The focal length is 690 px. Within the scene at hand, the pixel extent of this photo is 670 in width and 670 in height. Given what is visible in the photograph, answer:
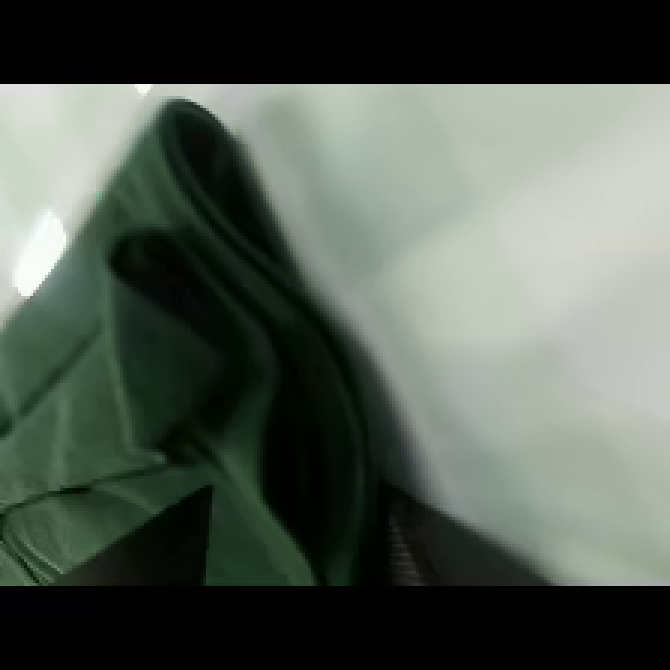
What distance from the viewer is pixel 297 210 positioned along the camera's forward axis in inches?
6.13

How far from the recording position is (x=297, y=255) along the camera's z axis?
0.16 m

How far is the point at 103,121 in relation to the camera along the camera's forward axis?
199 mm

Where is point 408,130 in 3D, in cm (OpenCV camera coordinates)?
(2.1, -4.4, 12.5)

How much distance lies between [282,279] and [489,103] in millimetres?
62

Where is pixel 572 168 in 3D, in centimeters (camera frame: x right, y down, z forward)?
(4.4, -3.2, 10.7)

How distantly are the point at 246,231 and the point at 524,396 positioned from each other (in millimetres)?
74

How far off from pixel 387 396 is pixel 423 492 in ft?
0.08

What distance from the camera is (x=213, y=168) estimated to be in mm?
160

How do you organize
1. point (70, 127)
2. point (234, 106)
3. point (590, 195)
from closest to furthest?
point (590, 195) < point (234, 106) < point (70, 127)

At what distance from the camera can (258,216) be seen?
16.4 centimetres

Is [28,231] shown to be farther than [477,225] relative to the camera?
Yes

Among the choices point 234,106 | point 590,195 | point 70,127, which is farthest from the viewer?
point 70,127

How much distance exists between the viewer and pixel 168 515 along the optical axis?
16.6 centimetres

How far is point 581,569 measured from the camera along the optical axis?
5.47 inches

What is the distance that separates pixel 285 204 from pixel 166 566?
85mm

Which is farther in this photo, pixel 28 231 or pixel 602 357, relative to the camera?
pixel 28 231

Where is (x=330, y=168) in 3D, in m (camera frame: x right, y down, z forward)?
(0.008, -0.042, 0.143)

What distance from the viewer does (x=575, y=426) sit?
0.13 metres

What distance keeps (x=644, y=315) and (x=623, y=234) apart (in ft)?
0.04

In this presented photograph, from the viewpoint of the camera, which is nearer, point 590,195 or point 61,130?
point 590,195

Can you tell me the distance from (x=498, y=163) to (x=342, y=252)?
0.04 metres

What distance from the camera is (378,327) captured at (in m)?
0.15
